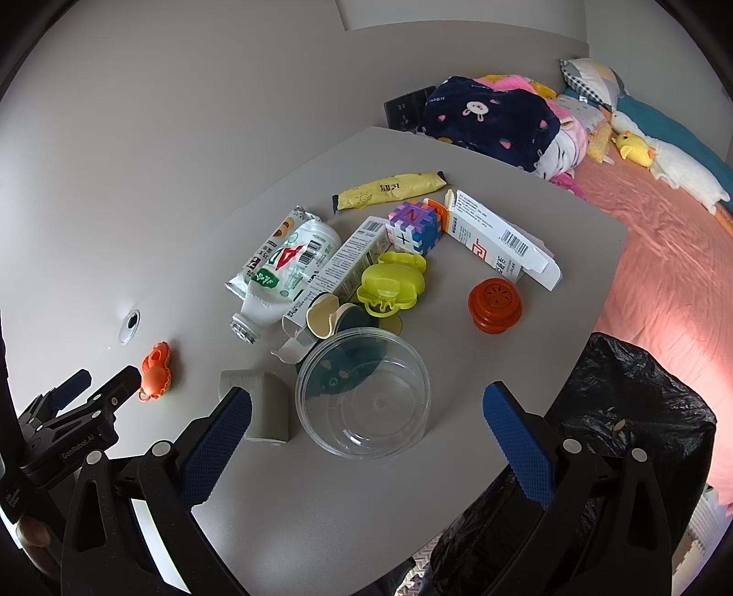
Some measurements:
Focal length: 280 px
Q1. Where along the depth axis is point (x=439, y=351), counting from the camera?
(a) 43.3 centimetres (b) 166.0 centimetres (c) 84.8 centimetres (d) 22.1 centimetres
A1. d

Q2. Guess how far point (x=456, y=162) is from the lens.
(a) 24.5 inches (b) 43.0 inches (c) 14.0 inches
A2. c

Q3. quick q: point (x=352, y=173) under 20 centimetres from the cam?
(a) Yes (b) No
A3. b

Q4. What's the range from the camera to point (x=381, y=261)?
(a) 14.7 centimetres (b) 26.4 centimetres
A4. b

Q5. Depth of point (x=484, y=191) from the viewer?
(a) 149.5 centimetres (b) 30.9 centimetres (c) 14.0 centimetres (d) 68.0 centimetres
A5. b

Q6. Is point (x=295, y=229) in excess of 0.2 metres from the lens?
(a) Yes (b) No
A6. a

